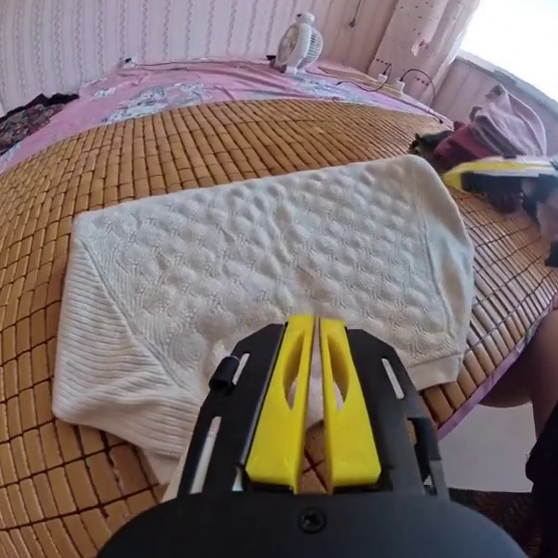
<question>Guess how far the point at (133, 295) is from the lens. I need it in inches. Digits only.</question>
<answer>7.9</answer>
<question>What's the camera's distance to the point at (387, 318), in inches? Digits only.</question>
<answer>8.3</answer>
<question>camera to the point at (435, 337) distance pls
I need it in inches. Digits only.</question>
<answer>8.0</answer>
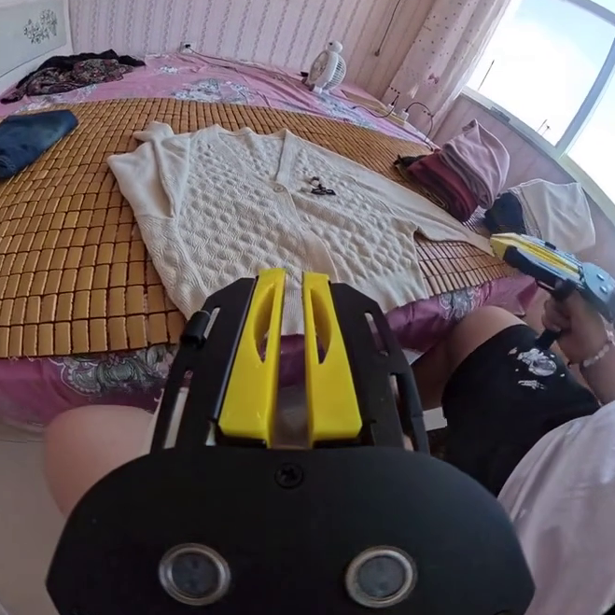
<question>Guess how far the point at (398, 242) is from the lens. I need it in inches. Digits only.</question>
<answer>18.1</answer>
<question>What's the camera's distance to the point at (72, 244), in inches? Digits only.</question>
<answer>9.9</answer>
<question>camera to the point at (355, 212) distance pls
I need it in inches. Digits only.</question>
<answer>18.6</answer>
